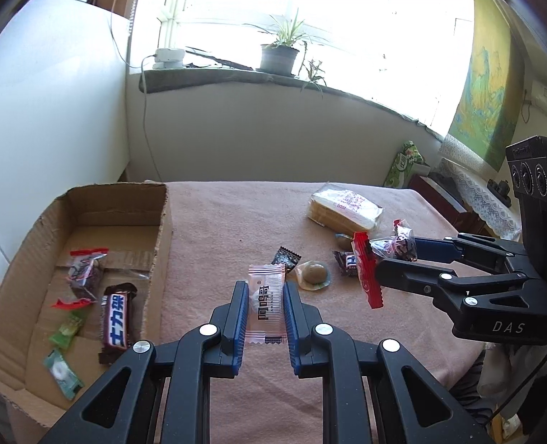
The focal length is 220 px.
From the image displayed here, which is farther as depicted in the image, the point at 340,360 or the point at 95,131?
the point at 95,131

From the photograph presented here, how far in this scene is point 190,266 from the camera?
22.6 centimetres

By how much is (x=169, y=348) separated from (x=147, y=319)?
6.6 cm

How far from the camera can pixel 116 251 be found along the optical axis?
0.682 feet

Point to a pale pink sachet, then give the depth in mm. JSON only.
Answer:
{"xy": [266, 300], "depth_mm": 114}

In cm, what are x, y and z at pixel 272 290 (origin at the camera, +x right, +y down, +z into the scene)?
(0.0, 3.8, 11.8)

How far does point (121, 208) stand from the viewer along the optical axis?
235 mm

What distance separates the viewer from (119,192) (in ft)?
0.730

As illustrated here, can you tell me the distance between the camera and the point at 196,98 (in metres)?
0.593

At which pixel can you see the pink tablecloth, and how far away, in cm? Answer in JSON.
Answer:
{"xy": [233, 222], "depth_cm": 29.7}

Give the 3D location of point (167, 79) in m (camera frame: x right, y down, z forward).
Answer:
(-0.324, -0.450, 0.527)

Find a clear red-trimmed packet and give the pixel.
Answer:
(87, 268)

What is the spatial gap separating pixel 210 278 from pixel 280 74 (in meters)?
0.721

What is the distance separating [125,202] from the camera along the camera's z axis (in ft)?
0.759

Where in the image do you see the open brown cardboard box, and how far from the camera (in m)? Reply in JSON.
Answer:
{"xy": [90, 222], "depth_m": 0.227}

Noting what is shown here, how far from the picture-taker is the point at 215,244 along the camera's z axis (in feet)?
0.851

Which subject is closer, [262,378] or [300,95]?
[262,378]

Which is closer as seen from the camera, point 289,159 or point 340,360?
point 340,360

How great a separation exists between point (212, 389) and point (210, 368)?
0.107 metres

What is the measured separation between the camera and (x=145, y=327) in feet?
0.353

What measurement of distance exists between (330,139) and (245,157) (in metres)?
0.344
